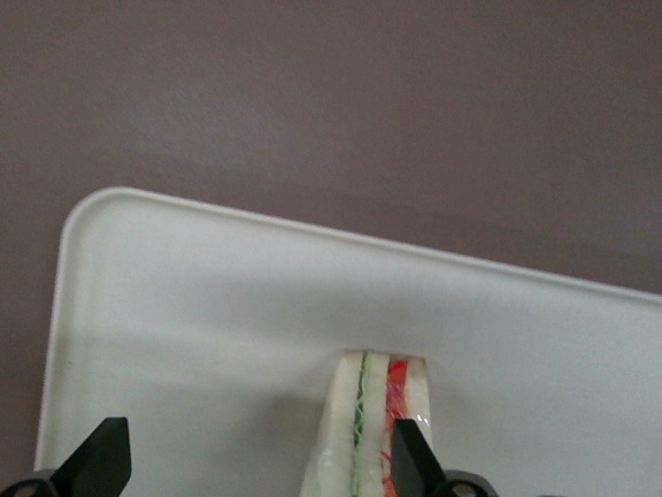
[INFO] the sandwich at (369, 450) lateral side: Right
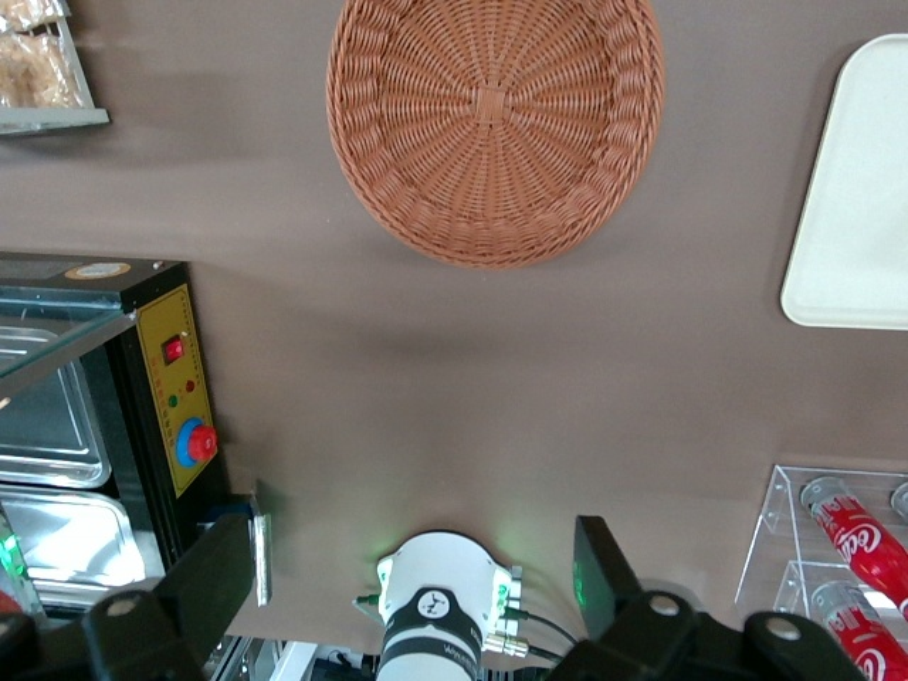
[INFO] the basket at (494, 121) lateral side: Right
